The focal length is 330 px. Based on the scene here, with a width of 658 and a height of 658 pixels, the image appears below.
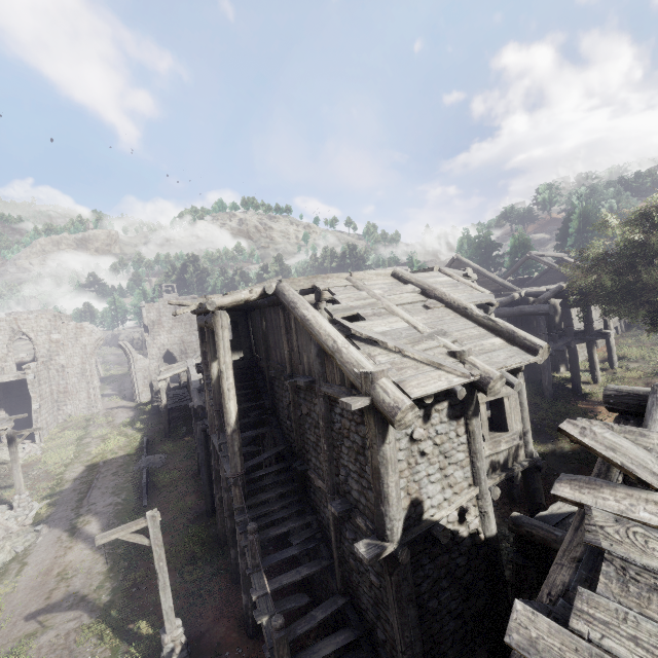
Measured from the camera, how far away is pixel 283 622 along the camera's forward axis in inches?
289

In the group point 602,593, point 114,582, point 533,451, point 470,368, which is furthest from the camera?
point 114,582

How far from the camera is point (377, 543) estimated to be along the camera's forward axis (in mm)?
6535

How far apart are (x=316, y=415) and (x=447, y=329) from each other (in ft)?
14.7

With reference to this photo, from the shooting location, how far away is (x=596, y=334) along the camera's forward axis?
19.3m

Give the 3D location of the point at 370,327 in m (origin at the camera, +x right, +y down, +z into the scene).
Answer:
(1.12, -0.04, 8.86)

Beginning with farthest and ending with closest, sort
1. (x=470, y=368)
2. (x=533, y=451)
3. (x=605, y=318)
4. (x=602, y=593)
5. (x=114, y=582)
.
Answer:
(x=605, y=318)
(x=114, y=582)
(x=533, y=451)
(x=470, y=368)
(x=602, y=593)

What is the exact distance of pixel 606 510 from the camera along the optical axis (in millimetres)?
3441

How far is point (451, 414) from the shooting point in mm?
7605

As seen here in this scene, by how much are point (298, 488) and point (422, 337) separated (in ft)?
22.0

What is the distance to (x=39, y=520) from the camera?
17.5 meters

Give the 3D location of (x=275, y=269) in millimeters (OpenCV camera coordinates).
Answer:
(-12171, -13331, 74188)

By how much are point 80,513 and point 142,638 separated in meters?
10.1

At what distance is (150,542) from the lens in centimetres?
944

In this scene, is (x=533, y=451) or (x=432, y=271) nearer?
(x=533, y=451)

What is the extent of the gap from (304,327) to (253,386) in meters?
7.06

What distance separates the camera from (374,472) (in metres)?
6.61

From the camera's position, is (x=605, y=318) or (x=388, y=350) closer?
(x=388, y=350)

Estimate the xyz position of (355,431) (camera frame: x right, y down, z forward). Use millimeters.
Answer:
(600, 2342, 7531)

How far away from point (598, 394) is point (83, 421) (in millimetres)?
41441

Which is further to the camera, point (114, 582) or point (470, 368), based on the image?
point (114, 582)

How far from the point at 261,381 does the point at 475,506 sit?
9393 mm

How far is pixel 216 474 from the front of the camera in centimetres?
1438
